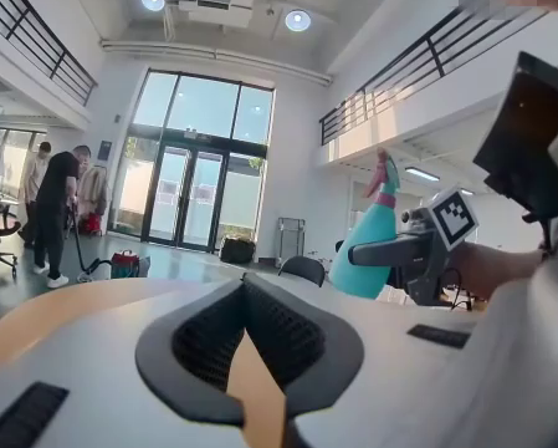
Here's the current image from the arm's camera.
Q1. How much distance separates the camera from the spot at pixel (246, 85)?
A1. 146.6 inches.

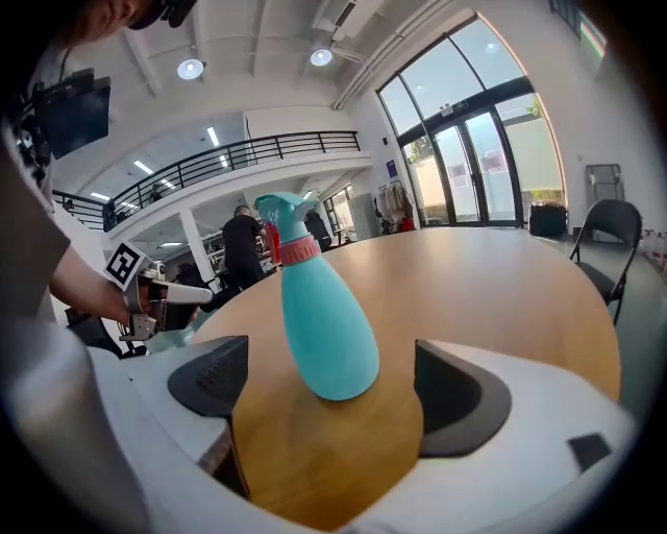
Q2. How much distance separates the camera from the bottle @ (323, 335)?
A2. 5.6 inches.

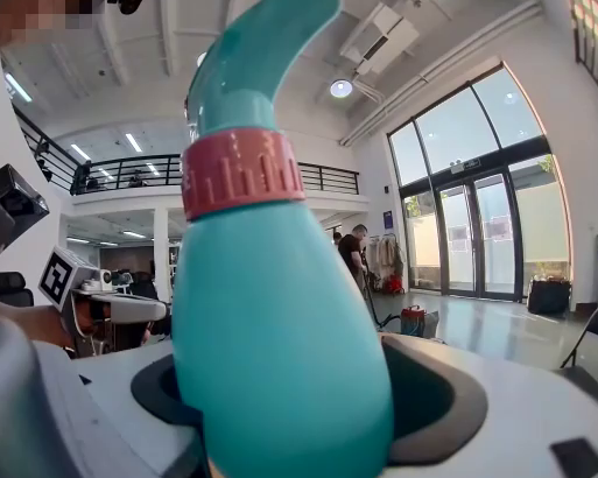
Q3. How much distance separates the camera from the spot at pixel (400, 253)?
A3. 143.7 inches.

